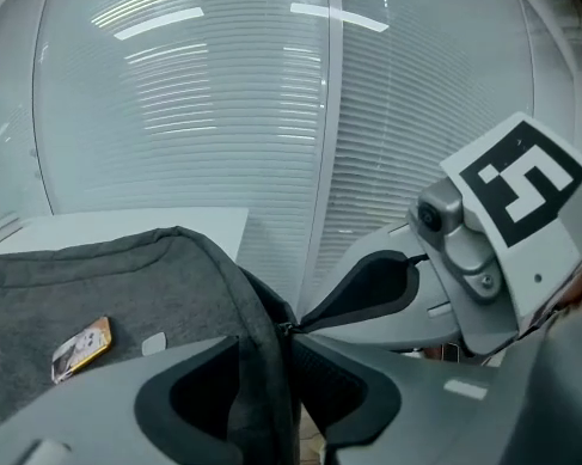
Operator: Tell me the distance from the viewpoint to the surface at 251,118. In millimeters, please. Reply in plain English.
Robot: The camera is separated from the surface at 251,118 by 438 mm.
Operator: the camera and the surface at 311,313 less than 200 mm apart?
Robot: Yes
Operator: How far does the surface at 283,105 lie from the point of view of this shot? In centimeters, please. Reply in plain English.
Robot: Looking through the camera, the surface at 283,105 is about 43.4 cm away.
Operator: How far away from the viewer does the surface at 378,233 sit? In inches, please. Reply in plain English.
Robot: The camera is separated from the surface at 378,233 by 5.5 in.
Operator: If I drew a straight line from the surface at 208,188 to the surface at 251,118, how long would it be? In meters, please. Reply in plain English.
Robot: As the crow flies, the surface at 208,188 to the surface at 251,118 is 0.233 m.
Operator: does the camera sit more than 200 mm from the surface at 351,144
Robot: Yes
